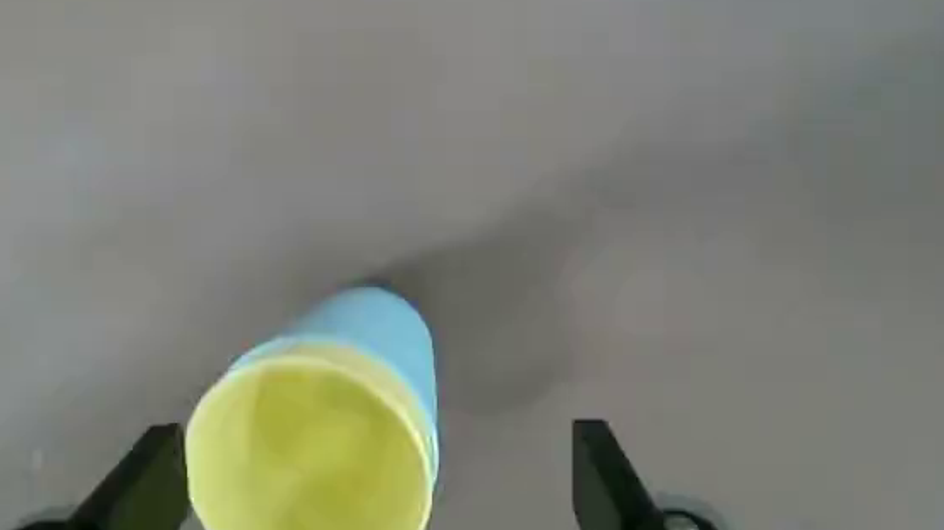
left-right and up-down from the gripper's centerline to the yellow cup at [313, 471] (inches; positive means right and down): [-1.0, 1.6]
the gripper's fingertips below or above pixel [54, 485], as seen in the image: above
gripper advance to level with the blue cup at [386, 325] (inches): 3.3
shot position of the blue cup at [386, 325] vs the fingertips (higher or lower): higher
